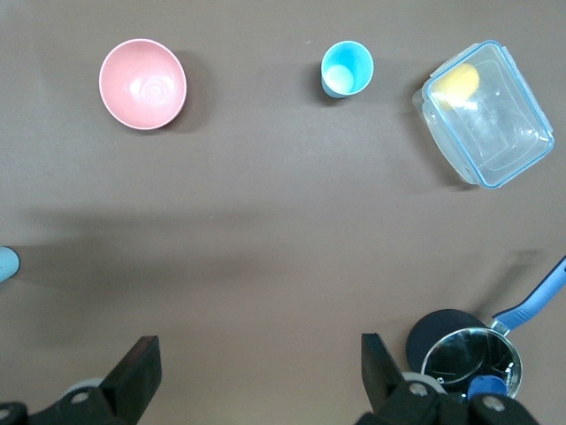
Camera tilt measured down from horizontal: 82 deg
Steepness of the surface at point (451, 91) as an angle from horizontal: 26 deg
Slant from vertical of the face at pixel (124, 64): 48 deg
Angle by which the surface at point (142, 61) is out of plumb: 57 deg
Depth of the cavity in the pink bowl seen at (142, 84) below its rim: 38 mm
